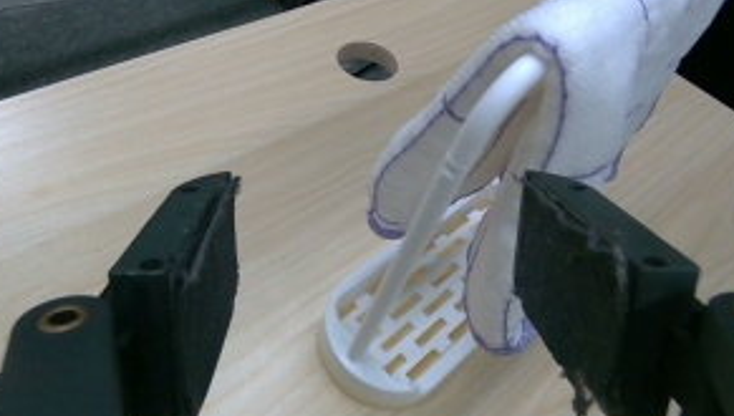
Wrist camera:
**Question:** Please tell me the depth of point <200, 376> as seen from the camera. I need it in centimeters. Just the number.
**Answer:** 7.8

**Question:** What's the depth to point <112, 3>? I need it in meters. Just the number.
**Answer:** 1.344

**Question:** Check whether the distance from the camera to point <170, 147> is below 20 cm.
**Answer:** Nope.

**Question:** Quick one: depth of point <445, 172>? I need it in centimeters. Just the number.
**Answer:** 14.8

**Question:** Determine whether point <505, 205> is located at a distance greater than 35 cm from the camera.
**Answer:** Nope.

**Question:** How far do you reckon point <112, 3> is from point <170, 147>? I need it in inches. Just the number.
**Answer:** 48.9

